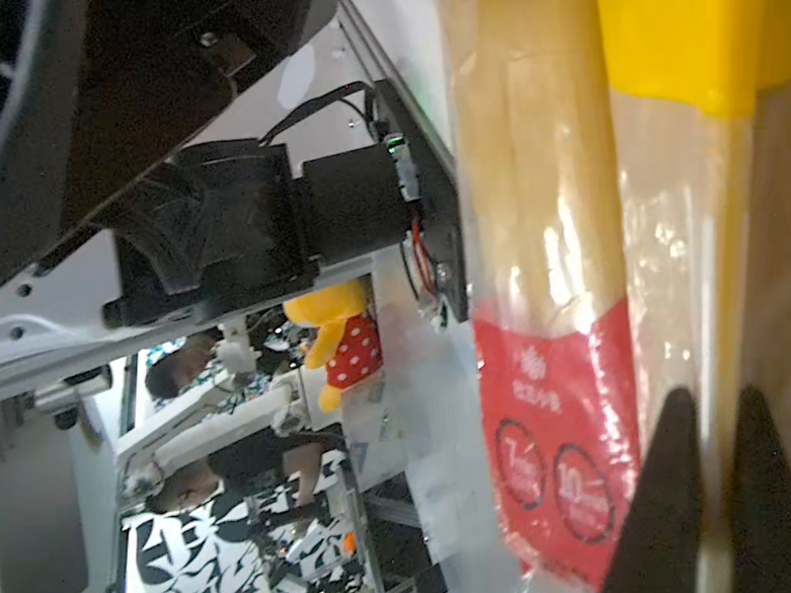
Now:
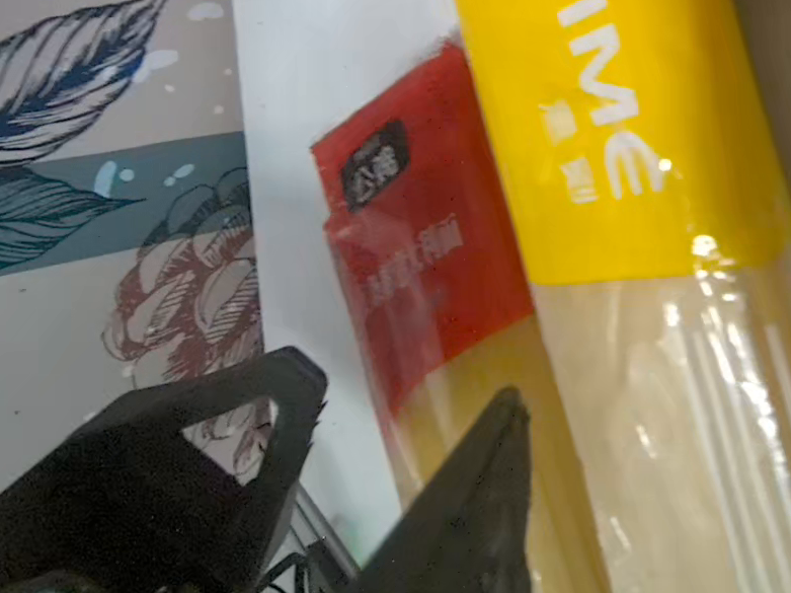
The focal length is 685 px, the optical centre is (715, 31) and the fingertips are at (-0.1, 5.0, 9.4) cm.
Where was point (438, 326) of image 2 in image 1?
out of view
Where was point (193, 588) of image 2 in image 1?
[239, 40]
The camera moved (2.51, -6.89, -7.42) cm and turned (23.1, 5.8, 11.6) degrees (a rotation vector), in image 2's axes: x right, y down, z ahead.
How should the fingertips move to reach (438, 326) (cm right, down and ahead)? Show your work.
Match in image 1: out of view, so can't triangulate
Estimated depth ≈ 23.0 cm
Right of the camera ≈ -9.3 cm
Down from the camera ≈ 9.3 cm
Offset = (right, down, depth) - fingertips = (-9.3, 9.3, 23.0) - (-0.1, 5.0, 9.4) = (-9.2, 4.3, 13.6) cm
Between the fingers? no
